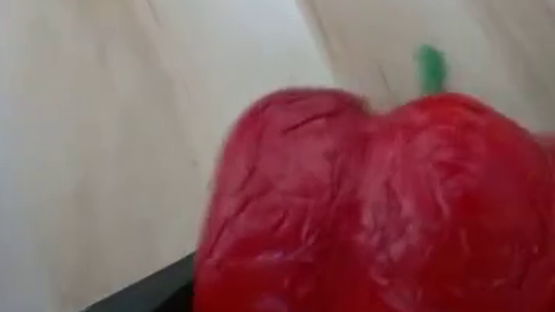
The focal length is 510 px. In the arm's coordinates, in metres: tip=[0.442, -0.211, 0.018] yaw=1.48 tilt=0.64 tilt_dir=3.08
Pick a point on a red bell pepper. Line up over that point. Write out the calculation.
Red bell pepper: pixel (383, 268)
Where the gripper would land: (388, 267)
Gap right in the image ≈ -0.004 m
Gap up in the image ≈ -0.005 m
Image right, in the arm's axes = (cos(yaw), sin(yaw)) = (cos(1.48), sin(1.48)) = (0.091, 0.996)
Image up, in the arm's axes = (-sin(yaw), cos(yaw)) = (-0.996, 0.091)
Move = gap right × image right + gap up × image up = -0.004 × (0.091, 0.996) + (-0.005) × (-0.996, 0.091) = (0.005, -0.004) m
Target = tip + move = (0.442, -0.211) + (0.005, -0.004) = (0.447, -0.215) m
Distance to move = √(0.005² + (-0.004)²) = 0.006 m
Already lined up (within 0.02 m)? 0.006 < 0.02, so yes
